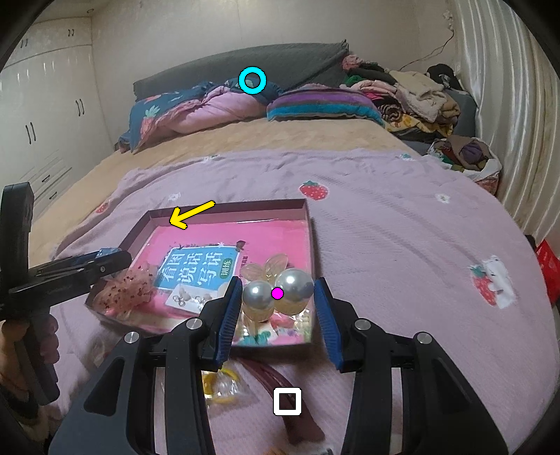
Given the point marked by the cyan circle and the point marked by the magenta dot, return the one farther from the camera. The point marked by the cyan circle
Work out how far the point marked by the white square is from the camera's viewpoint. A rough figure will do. 14 cm
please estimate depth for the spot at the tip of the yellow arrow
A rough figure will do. 37 cm
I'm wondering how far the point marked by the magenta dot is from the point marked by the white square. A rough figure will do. 11 cm
